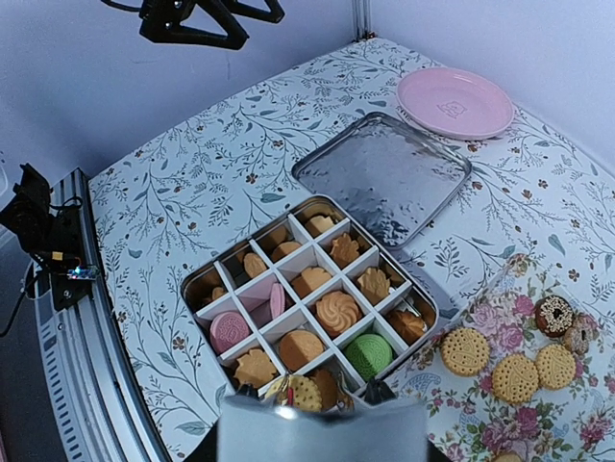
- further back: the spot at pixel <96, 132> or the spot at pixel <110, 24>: the spot at pixel <96, 132>
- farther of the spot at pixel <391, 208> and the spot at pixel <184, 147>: the spot at pixel <184, 147>
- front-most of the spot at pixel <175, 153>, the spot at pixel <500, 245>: the spot at pixel <500, 245>
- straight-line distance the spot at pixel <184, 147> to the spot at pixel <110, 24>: 27.0 cm
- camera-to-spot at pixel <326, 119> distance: 50.1 cm
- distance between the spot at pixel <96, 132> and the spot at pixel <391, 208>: 56.0 cm
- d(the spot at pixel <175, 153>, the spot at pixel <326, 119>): 25.6 cm
